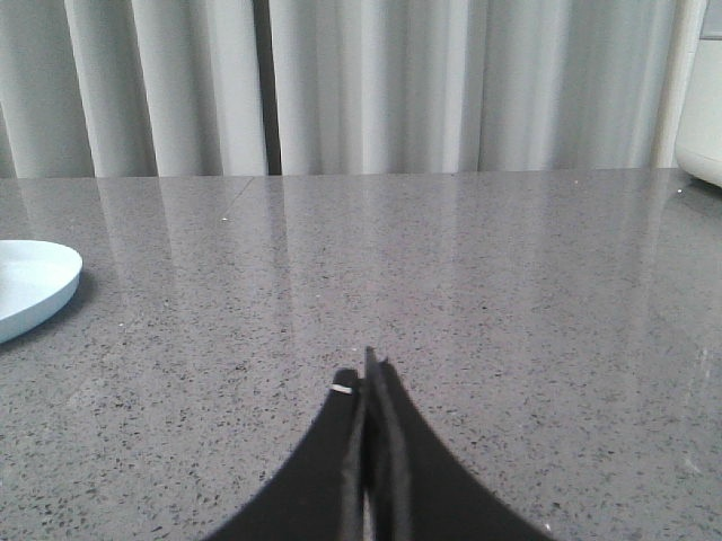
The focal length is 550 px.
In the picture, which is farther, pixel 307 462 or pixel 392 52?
pixel 392 52

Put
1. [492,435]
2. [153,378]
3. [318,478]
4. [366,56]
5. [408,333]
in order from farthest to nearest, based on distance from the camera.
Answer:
[366,56] → [408,333] → [153,378] → [492,435] → [318,478]

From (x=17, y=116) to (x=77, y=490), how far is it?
677 mm

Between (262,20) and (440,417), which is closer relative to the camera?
(440,417)

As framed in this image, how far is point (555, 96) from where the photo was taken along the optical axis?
718 millimetres

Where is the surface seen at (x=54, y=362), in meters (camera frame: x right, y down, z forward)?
(-0.178, 0.062, 0.329)

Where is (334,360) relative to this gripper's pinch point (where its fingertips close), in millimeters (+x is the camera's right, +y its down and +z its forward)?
(-16, 28, 208)

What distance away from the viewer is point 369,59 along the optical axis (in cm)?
69.1

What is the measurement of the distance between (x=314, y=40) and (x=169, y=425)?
1.904ft

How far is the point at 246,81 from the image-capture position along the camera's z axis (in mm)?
736

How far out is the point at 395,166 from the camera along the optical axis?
758mm

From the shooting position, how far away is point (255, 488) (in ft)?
0.764

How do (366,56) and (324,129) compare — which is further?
(324,129)

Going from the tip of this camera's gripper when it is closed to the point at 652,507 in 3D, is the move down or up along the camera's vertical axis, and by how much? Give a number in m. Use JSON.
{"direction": "down", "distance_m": 0.066}

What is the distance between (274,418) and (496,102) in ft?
1.940

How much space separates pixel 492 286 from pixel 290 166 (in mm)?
432

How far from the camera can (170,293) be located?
416mm

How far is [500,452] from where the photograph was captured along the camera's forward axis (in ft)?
0.820

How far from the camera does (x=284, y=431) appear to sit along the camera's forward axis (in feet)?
0.874

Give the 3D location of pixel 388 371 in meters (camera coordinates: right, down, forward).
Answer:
(0.006, 0.023, 0.110)

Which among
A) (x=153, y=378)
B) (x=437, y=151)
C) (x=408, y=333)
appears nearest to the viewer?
(x=153, y=378)

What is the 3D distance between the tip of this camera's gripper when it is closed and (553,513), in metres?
0.142

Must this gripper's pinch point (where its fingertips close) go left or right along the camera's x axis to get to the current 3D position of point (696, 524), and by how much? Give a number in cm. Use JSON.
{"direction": "right", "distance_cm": 12.5}

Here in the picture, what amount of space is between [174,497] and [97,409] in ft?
0.269

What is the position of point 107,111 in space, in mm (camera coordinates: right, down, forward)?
(-336, -197, 754)

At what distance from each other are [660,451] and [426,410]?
10.4 centimetres

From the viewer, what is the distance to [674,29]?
700 millimetres
